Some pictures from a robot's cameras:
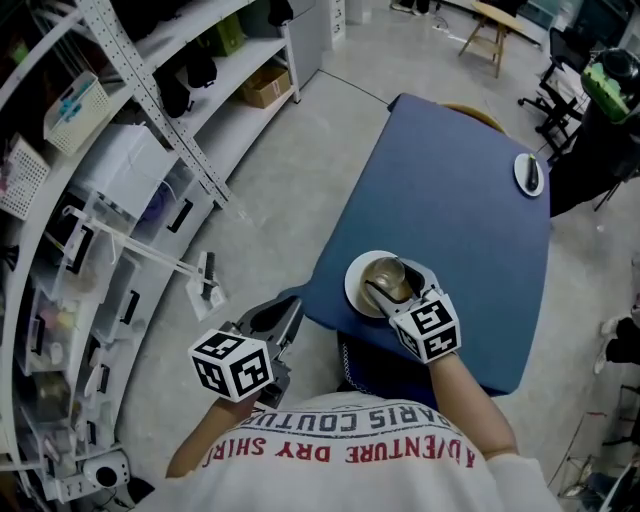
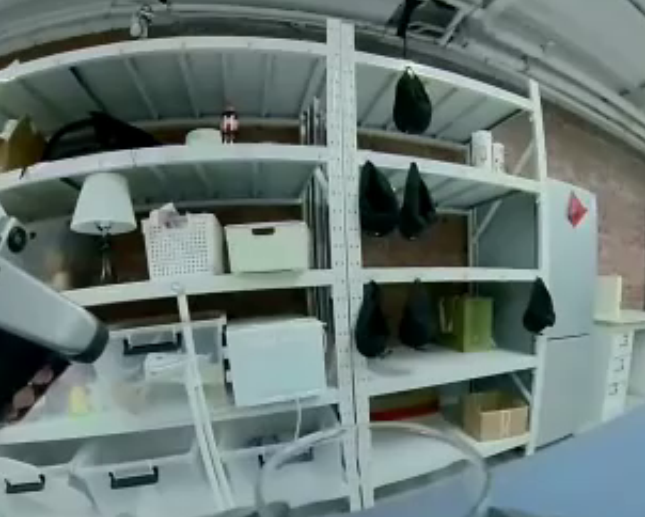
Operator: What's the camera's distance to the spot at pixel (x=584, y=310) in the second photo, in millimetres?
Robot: 1379
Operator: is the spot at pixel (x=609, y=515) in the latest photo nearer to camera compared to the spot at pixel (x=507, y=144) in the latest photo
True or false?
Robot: true
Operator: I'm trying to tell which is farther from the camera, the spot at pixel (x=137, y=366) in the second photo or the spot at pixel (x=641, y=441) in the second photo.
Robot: spot at pixel (x=137, y=366) in the second photo
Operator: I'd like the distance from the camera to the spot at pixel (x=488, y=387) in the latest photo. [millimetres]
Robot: 1577
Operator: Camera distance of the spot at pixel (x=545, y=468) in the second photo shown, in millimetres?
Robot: 222
